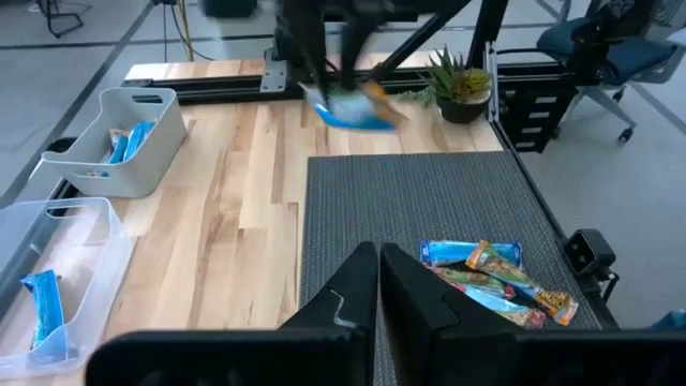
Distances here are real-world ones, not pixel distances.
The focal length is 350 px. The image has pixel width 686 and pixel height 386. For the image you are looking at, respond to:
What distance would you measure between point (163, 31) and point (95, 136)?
2.769 meters

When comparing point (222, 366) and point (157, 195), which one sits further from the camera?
point (157, 195)

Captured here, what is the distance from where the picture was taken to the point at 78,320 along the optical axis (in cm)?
37.0

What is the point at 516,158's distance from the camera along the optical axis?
59.5cm

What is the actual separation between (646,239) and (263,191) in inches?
65.49

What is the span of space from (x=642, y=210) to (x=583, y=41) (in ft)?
4.188

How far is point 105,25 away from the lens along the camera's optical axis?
9.526 feet

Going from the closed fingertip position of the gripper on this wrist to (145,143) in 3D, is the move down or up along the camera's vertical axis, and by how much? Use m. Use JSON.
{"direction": "up", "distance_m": 0.099}

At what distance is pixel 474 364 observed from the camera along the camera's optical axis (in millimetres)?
45

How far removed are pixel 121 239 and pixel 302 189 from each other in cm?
26.0

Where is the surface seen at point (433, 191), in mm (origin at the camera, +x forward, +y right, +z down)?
(551, 139, -8)

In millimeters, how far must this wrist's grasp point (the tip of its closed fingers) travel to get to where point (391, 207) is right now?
425

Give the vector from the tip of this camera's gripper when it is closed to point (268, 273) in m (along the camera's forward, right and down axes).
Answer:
(0.349, -0.112, 0.083)

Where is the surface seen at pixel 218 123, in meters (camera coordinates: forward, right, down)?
(0.671, -0.247, -0.140)

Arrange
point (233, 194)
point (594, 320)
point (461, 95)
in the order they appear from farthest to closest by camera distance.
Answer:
point (461, 95), point (233, 194), point (594, 320)

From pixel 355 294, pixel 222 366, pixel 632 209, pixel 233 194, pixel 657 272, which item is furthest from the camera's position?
pixel 632 209

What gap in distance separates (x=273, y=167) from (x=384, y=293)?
51.9 cm

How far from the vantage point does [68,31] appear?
9.301ft

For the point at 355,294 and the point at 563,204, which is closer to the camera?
the point at 355,294

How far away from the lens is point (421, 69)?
0.756m

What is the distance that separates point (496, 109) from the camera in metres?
0.659

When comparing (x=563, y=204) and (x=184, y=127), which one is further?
(x=563, y=204)

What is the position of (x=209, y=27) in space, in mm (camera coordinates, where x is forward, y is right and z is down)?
(2859, -1131, -1402)

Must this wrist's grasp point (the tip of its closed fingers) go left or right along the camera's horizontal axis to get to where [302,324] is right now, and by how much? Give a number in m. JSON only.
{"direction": "left", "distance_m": 0.017}

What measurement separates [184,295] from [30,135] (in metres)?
2.284

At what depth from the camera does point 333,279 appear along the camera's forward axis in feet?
0.259

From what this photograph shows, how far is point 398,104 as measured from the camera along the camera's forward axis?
702 mm
